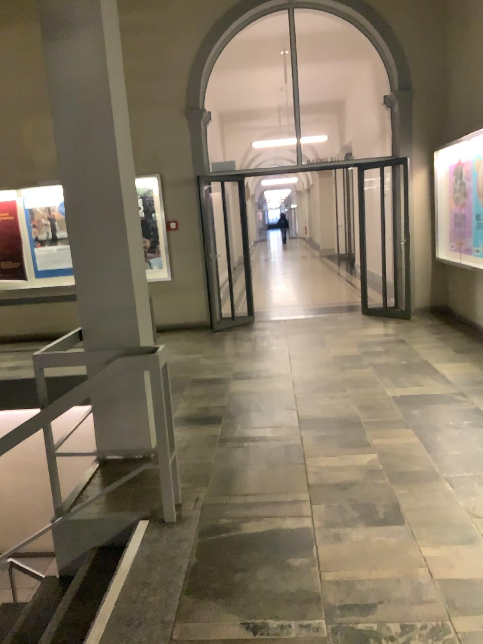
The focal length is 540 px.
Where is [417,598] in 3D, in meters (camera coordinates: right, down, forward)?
(0.69, 1.11, 2.10)

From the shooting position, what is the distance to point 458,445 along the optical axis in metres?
3.40

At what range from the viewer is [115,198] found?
336 centimetres

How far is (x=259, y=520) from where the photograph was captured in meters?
2.73

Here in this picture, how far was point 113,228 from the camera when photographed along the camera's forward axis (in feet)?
11.1

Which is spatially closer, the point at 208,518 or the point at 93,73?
the point at 208,518

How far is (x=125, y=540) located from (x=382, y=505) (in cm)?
137

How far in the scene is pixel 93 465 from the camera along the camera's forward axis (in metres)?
3.40

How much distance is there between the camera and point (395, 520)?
8.59ft

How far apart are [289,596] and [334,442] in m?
1.49

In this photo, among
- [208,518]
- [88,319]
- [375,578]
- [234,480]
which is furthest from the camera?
[88,319]

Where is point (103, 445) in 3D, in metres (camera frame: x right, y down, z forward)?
(-0.90, 0.86, 3.53)

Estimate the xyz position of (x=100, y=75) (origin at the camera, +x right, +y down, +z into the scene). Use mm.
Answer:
(-838, -1436, 3221)

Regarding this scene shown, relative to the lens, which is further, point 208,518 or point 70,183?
point 70,183

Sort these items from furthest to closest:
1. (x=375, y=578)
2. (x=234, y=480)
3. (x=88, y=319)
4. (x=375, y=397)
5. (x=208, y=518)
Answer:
(x=375, y=397)
(x=88, y=319)
(x=234, y=480)
(x=208, y=518)
(x=375, y=578)

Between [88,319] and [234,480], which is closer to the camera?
[234,480]

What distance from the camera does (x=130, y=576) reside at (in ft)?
7.82

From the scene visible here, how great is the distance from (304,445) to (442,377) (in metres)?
1.81

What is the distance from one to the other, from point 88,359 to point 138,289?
0.79m

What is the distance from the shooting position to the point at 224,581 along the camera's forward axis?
2297 millimetres

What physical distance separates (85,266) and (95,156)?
685 mm

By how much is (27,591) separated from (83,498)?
0.54m

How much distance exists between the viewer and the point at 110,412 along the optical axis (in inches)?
138
